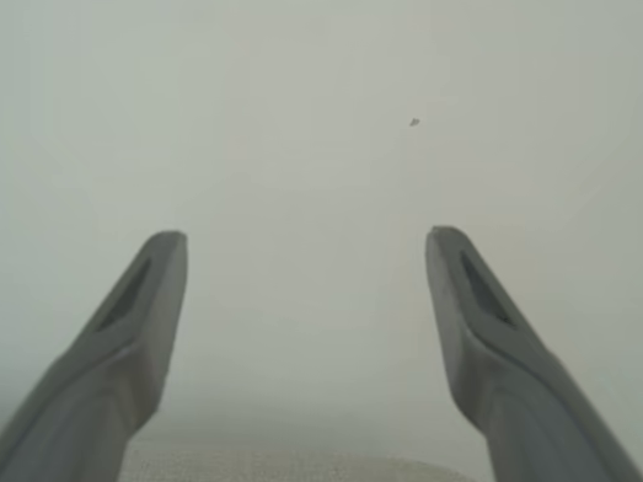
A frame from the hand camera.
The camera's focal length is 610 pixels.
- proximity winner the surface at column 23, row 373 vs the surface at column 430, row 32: surface at column 430, row 32
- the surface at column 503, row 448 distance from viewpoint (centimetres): 7.8
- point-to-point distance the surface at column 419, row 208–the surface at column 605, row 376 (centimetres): 24.2
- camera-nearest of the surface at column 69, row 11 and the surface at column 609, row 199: surface at column 69, row 11
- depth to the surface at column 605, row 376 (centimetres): 52.6
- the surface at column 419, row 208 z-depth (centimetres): 44.5
